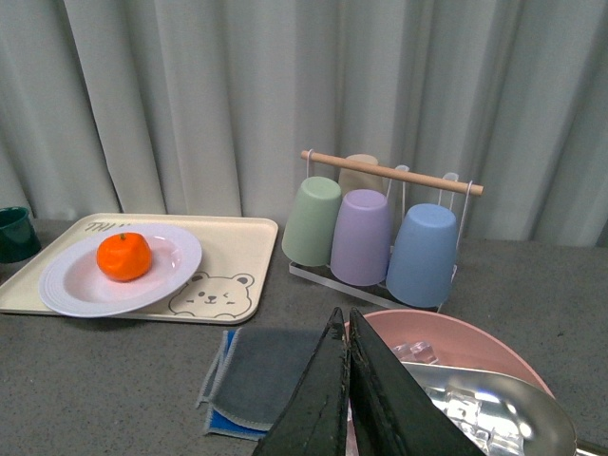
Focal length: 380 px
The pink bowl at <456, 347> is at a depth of 36.8 centimetres.
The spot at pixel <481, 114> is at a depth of 59.3 centimetres.
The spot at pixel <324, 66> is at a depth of 57.2 centimetres.
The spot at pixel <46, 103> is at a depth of 60.9 centimetres.
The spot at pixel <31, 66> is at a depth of 57.6 centimetres.
